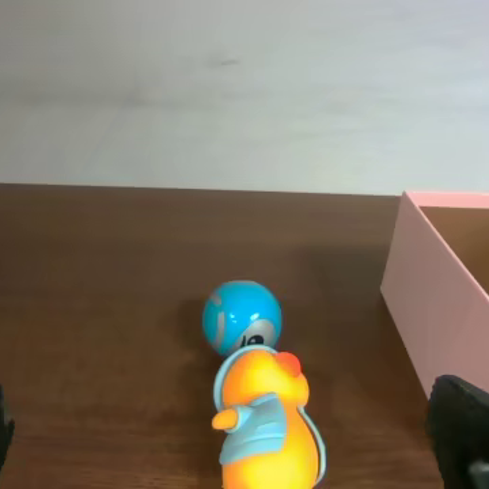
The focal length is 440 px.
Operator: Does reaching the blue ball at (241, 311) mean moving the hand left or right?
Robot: right
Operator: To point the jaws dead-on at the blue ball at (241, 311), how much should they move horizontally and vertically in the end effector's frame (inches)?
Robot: 0.5 in right, 4.3 in down
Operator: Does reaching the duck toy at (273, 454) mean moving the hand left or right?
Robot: right
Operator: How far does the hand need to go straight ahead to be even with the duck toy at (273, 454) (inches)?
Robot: 3.2 in
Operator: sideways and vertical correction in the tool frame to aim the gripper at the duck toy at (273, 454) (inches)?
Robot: 1.0 in right, 4.7 in down
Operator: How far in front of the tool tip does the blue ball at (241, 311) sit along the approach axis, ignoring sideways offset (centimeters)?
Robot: 19.1 cm
